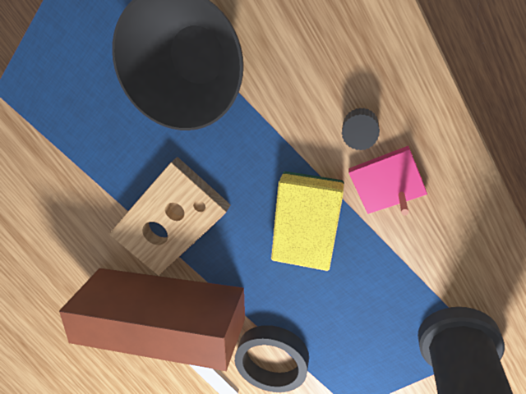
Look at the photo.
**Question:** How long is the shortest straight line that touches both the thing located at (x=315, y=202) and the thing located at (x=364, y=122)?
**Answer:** ~4.3 cm.

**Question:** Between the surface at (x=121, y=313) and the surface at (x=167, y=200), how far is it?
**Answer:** ~14.5 cm.

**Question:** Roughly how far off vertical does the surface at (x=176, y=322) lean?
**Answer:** ~0°.

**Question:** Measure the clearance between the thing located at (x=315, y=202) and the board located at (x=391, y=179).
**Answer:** ~1.0 cm.

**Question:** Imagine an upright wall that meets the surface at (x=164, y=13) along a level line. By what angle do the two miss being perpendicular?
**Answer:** ~53°.

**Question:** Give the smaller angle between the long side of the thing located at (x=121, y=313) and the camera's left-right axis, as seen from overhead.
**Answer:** ~0°.

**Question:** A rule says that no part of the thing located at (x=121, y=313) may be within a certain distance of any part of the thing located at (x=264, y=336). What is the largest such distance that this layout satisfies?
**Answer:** ~1.7 cm.

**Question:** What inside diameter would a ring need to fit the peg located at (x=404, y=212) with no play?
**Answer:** ~0.7 cm.

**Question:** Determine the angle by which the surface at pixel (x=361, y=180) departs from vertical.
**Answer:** ~90°.

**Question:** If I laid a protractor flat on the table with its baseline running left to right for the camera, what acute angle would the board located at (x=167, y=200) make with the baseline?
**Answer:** ~48°.

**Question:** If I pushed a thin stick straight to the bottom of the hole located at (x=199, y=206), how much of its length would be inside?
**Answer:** ~0.6 cm.

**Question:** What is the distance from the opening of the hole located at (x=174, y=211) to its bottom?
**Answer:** ~1.3 cm.

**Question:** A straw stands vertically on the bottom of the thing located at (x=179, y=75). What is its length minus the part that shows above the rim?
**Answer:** ~5.2 cm.

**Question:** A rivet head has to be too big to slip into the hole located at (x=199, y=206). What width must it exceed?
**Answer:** ~1.5 cm.

